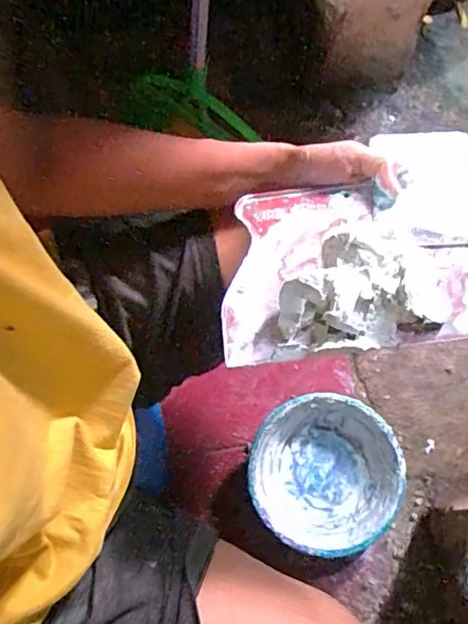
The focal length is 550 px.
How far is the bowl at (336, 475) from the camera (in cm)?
74.4
